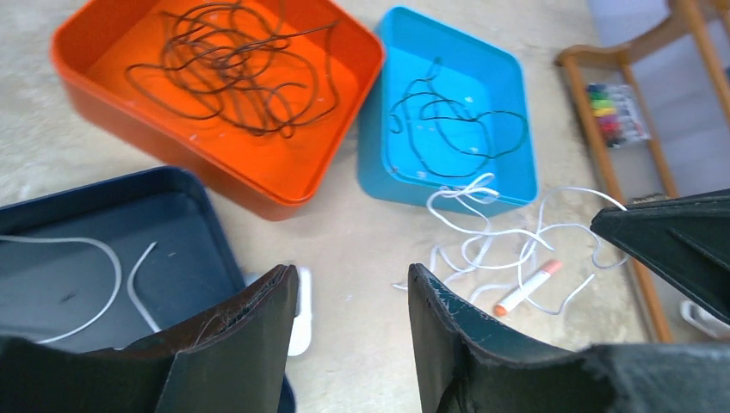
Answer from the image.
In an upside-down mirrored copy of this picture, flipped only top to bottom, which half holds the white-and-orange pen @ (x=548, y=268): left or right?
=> Right
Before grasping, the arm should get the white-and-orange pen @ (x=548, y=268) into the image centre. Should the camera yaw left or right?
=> Right
